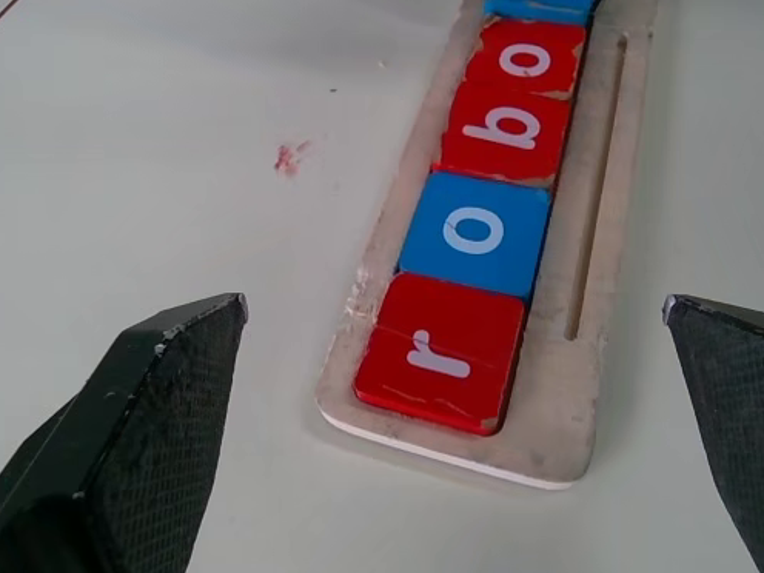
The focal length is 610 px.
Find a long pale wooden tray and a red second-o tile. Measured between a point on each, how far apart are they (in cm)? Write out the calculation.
Long pale wooden tray: pixel (544, 444), depth ≈ 12.5 cm
Red second-o tile: pixel (527, 56), depth ≈ 17.7 cm
Difference across the image ≈ 9.9 cm
Depth difference = 17.7 − 12.5 = 5.2 cm
Straight-line distance = √(difference across the image² + depth difference²) = √(9.9² + 5.2²) = 11.2 cm
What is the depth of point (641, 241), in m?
0.150
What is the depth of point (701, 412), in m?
0.091
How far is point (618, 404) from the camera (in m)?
0.130
